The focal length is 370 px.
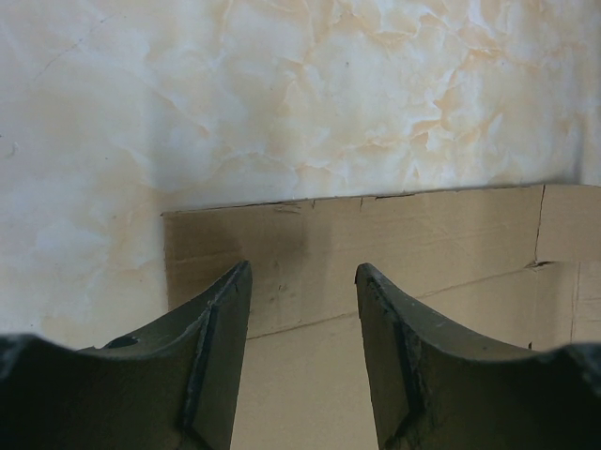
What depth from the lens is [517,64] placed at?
9.15 inches

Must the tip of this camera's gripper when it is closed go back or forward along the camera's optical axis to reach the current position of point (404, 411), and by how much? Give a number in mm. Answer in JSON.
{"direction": "back", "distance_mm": 69}

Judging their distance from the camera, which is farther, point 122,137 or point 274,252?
point 274,252

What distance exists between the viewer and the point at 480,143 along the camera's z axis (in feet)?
0.732

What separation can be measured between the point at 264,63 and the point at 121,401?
0.136 metres

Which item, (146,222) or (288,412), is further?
(288,412)

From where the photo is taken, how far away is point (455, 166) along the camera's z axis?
0.705 feet

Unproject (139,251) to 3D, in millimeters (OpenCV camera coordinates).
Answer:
(-62, 10, 137)

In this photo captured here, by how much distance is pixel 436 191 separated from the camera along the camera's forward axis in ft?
0.677

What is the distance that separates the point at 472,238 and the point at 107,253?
20.0cm

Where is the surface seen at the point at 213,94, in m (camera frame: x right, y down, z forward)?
(-0.036, -0.052, 0.143)

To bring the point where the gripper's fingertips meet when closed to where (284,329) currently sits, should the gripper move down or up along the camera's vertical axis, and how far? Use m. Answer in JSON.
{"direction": "down", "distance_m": 0.029}

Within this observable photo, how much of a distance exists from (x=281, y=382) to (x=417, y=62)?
0.577ft

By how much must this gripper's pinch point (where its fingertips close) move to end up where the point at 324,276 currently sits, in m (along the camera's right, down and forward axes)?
(0.008, 0.005, 0.029)

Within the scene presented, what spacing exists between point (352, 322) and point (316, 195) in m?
0.069

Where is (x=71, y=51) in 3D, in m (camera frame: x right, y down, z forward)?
(-0.077, -0.058, 0.120)

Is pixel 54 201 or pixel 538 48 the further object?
pixel 538 48

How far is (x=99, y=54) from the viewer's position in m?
0.123

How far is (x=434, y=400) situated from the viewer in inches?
2.45

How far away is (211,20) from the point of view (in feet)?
0.458

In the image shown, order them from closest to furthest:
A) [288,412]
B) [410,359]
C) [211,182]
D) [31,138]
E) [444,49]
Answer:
[410,359] → [31,138] → [211,182] → [288,412] → [444,49]

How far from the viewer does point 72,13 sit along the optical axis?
119mm

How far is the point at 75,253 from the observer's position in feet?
0.415

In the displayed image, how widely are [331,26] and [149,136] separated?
0.095m

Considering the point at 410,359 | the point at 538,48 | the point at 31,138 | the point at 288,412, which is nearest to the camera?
the point at 410,359

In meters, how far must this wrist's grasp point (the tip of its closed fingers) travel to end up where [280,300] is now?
0.027
